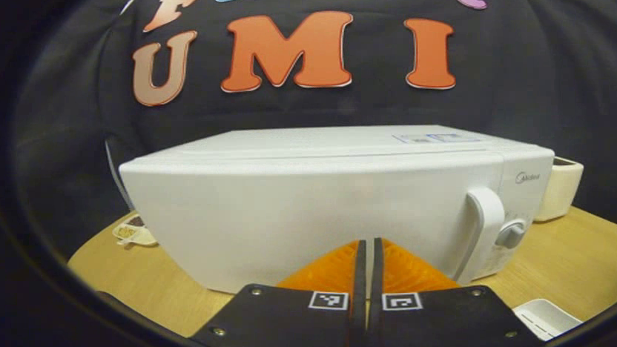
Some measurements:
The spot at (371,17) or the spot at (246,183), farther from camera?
spot at (371,17)
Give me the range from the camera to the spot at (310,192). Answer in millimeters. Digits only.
159
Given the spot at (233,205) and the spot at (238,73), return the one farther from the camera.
spot at (238,73)
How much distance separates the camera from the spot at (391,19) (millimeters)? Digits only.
522
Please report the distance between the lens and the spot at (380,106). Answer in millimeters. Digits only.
619
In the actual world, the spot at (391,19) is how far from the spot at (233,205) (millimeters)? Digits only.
697
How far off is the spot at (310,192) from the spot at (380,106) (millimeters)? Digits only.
551
